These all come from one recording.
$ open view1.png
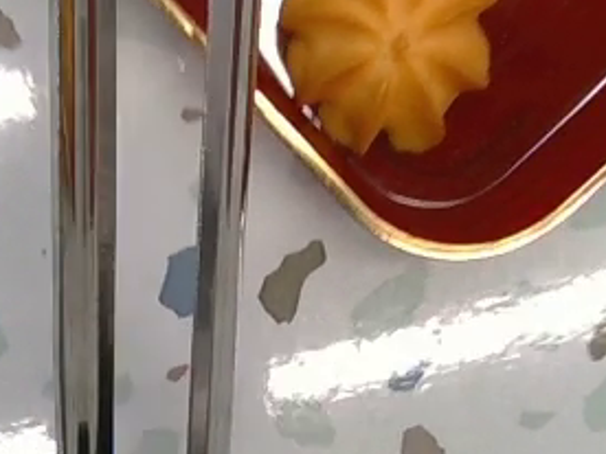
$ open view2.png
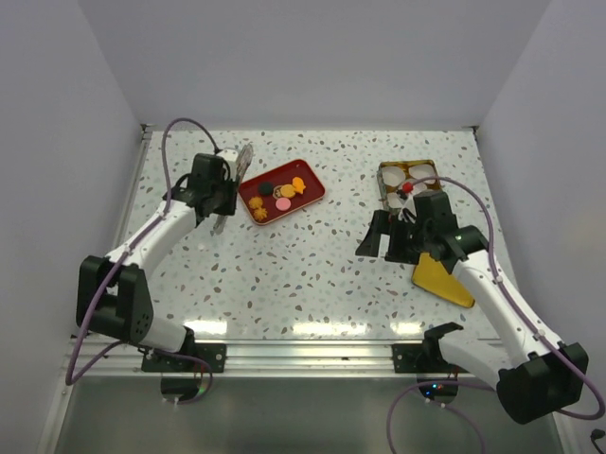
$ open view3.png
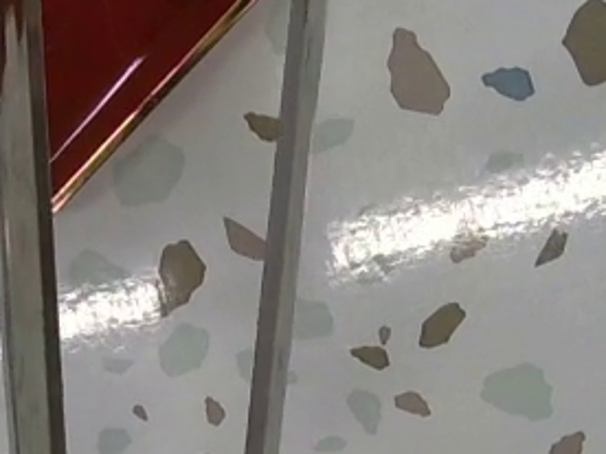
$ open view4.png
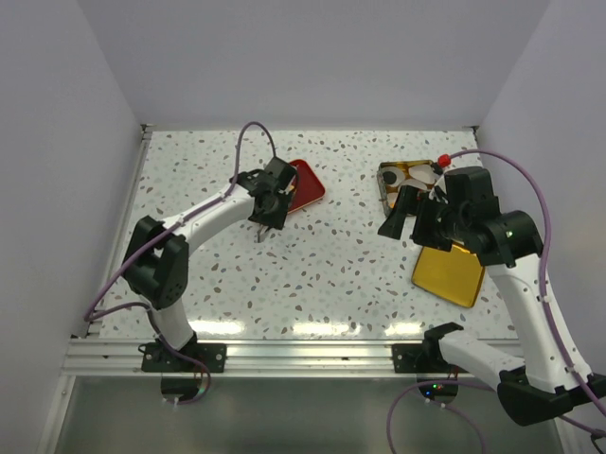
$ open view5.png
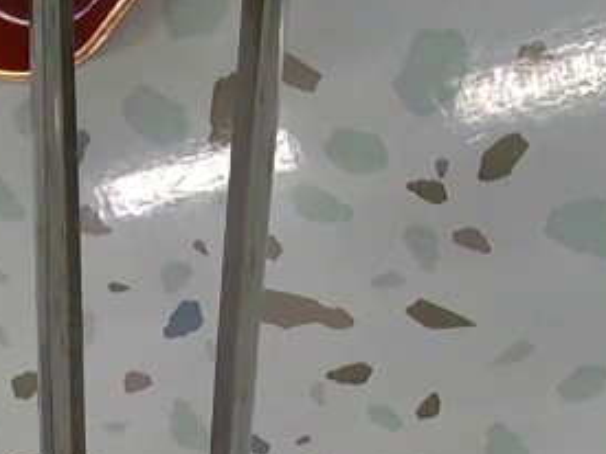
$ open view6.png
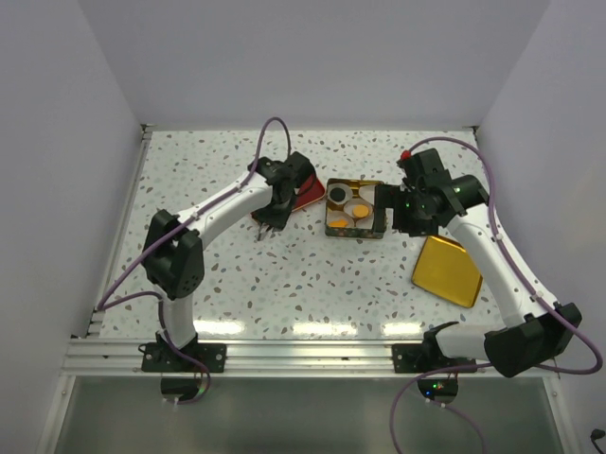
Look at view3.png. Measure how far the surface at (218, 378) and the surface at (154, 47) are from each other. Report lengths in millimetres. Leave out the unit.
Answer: 85
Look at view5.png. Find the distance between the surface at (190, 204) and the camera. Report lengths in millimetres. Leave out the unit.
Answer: 235
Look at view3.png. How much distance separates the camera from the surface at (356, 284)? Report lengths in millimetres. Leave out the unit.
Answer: 218
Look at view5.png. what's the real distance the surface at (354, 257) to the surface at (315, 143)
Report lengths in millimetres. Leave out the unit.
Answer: 34
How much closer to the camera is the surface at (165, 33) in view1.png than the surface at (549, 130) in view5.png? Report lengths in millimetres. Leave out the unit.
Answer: 38
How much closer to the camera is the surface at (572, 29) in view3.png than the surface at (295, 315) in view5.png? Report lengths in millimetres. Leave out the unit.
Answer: 41
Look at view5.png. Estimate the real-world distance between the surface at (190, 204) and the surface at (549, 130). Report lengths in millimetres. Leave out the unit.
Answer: 92
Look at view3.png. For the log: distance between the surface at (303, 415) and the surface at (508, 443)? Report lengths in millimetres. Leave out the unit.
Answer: 55
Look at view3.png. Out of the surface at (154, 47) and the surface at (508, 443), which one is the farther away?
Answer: surface at (508, 443)
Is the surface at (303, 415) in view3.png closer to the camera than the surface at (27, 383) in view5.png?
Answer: Yes.
